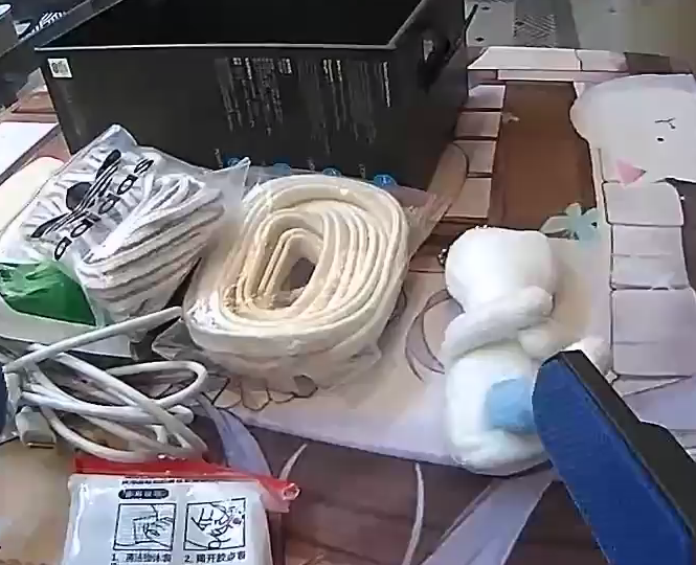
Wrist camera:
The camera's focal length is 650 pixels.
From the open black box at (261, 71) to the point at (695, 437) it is 190 mm.
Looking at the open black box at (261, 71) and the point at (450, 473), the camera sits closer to the point at (450, 473).
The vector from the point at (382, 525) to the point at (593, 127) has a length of 217 mm.
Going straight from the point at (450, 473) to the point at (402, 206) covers 98 mm.
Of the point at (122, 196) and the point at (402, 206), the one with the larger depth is the point at (402, 206).
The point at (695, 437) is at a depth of 161 mm.
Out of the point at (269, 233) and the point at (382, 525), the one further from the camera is the point at (269, 233).
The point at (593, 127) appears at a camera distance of 289 mm.
